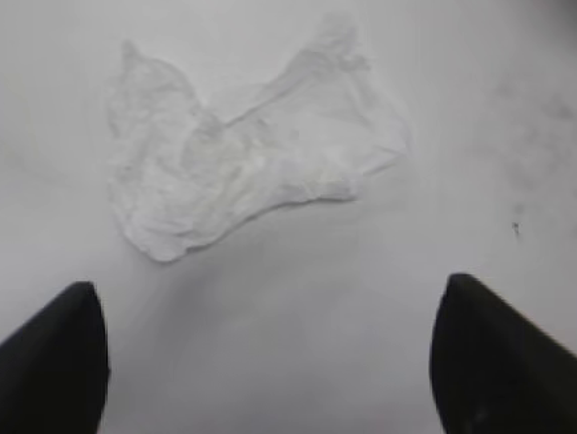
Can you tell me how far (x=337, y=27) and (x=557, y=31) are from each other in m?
0.08

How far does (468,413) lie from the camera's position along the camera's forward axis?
0.11 metres

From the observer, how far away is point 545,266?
23.5cm

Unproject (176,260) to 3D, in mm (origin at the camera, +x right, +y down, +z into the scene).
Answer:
(-38, 15, 220)

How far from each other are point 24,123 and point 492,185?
158 millimetres

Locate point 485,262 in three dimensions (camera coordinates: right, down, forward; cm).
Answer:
(7.0, 1.6, 23.2)

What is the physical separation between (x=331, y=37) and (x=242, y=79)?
33mm

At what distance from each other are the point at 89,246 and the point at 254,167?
0.200 feet

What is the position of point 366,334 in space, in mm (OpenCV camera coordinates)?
(27, 41, 231)

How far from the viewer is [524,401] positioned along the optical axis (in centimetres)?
8.9

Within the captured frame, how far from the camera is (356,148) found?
222 millimetres

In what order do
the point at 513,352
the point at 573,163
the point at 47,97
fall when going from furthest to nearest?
the point at 573,163 > the point at 47,97 > the point at 513,352

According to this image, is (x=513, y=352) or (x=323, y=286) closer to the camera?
(x=513, y=352)

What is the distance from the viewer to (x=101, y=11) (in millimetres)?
208

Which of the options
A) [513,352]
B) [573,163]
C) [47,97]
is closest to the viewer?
[513,352]

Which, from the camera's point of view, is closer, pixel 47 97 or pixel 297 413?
pixel 47 97

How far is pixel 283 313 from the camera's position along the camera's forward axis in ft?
0.74

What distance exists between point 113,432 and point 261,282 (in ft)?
0.23

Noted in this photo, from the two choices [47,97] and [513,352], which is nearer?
[513,352]

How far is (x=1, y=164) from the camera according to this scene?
0.21 m

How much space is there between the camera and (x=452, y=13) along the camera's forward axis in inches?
8.63

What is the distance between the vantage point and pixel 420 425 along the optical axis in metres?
0.24
